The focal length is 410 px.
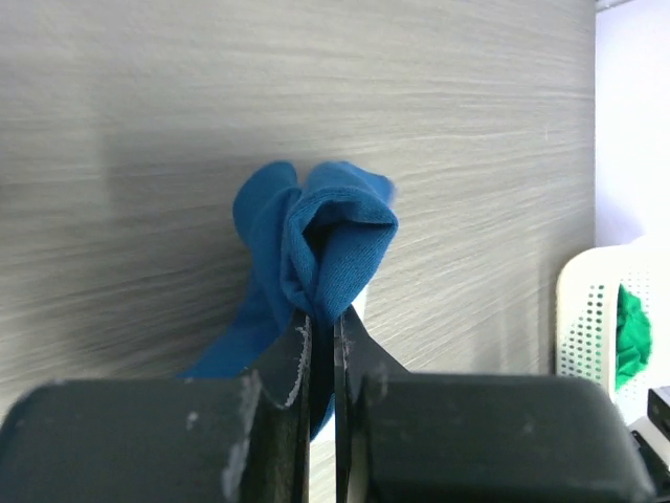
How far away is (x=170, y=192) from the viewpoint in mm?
256

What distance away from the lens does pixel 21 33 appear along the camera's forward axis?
0.675ft

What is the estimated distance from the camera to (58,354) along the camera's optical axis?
0.736 feet

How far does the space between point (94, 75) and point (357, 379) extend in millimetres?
238

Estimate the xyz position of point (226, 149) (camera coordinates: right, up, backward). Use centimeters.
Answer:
(-7.4, 7.1, -27.7)

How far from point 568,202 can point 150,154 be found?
60.1cm

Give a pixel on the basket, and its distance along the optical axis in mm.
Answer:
(586, 314), 572 mm

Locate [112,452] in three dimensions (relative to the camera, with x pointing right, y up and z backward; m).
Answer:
(-0.016, -0.014, -0.030)

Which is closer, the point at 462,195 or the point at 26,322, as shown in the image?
the point at 26,322

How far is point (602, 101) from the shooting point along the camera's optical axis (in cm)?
69.7

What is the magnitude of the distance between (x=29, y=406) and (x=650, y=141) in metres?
0.845

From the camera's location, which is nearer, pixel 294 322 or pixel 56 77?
pixel 294 322

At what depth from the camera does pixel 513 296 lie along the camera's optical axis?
0.535 m

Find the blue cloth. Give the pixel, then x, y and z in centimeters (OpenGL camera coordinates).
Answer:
[326,233], at (-0.3, 0.7, -13.6)

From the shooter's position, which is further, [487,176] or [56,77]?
[487,176]

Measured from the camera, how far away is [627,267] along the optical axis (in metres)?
0.686

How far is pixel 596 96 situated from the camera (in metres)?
0.706

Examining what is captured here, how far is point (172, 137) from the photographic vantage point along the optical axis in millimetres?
255

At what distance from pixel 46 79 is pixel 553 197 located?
1.963ft
